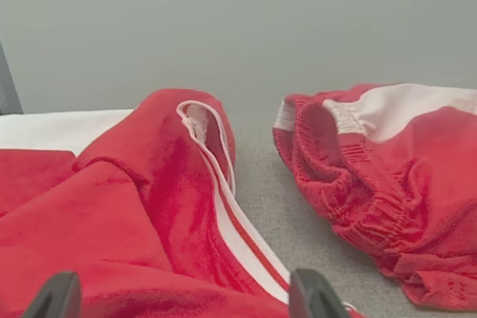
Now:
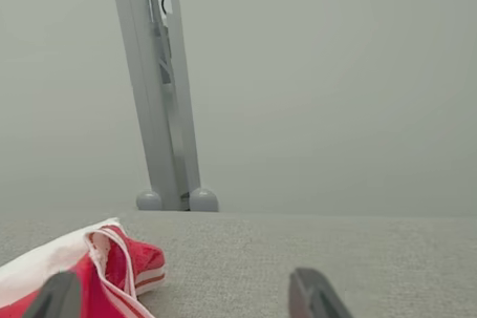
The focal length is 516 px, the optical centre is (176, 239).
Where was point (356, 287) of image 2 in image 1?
hidden
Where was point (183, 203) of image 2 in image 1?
hidden
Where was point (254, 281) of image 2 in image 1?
hidden
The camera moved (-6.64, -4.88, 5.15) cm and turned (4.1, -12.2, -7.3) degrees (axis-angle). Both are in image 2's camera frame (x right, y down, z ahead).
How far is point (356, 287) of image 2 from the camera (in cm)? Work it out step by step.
Match in image 1: hidden, so can't triangulate
Depth ≈ 29.0 cm
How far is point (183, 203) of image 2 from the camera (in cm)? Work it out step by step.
Match in image 1: hidden, so can't triangulate
Depth ≈ 70.4 cm
